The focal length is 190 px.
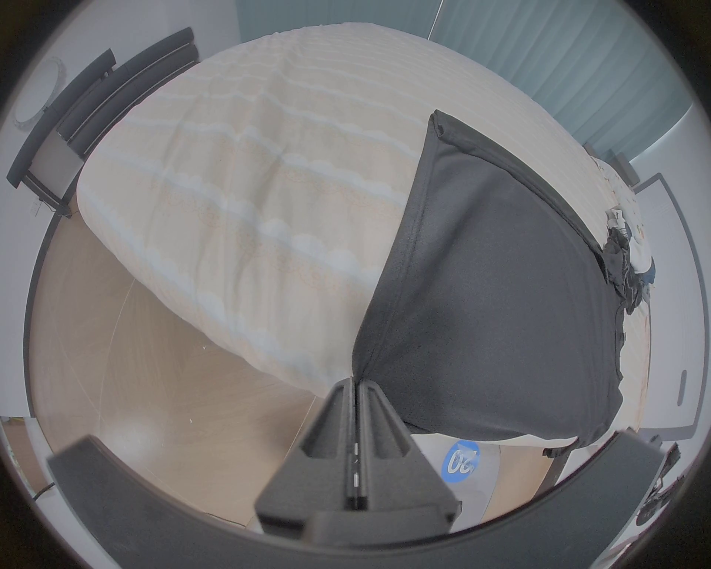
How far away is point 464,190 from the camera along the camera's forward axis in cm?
16.3

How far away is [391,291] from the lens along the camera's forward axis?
13.2cm

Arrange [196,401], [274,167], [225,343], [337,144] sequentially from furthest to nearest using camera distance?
[196,401], [337,144], [274,167], [225,343]

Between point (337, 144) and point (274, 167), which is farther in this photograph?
point (337, 144)

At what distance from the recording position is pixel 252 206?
0.451 ft

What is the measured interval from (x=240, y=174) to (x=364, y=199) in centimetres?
11.5

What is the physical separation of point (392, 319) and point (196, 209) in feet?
0.611

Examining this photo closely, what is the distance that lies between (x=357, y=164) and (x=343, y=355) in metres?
0.168

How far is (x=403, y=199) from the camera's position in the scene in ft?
0.526

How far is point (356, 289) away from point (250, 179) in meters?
0.131

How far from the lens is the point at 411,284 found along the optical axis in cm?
14.0

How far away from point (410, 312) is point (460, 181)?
144mm

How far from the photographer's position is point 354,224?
0.490 ft

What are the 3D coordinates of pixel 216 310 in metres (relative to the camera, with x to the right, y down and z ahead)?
(-0.103, 0.019, 0.122)

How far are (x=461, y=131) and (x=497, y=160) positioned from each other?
0.059 metres

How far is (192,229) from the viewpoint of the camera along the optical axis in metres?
0.127

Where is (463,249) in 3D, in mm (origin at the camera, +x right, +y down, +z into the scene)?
(97, -31, 156)

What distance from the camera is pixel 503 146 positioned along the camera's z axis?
0.741 feet

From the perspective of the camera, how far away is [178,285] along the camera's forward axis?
0.120 metres

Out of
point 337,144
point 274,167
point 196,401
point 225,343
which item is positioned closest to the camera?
point 225,343

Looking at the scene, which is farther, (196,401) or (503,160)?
(196,401)

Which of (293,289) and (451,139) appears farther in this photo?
(451,139)

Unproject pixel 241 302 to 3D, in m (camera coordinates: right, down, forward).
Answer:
(-0.081, 0.013, 0.124)
